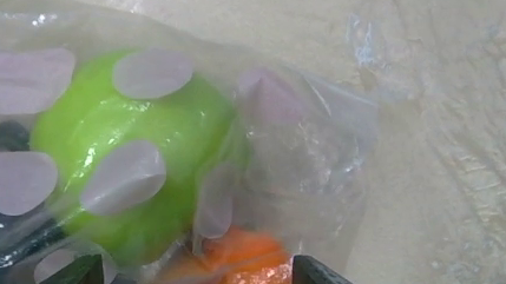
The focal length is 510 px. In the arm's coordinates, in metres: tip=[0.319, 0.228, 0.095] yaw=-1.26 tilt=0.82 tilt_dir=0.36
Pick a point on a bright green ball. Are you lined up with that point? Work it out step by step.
Bright green ball: pixel (178, 131)
Where the gripper would land if it went straight down: (202, 245)
Gap right in the picture ≈ -0.006 m
Gap up in the picture ≈ 0.039 m
Picture right, in the arm's axes = (cos(yaw), sin(yaw)) = (cos(-1.26), sin(-1.26)) = (0.306, -0.952)
Picture up, in the arm's axes = (-sin(yaw), cos(yaw)) = (0.952, 0.306)
Move = gap right × picture right + gap up × picture up = -0.006 × (0.306, -0.952) + 0.039 × (0.952, 0.306) = (0.035, 0.018) m
New position = tip + move = (0.319, 0.228) + (0.035, 0.018) = (0.354, 0.246) m
Distance to move = √(0.035² + 0.018²) = 0.039 m
Lined up (within 0.02 m)? 0.039 ≥ 0.02, so no
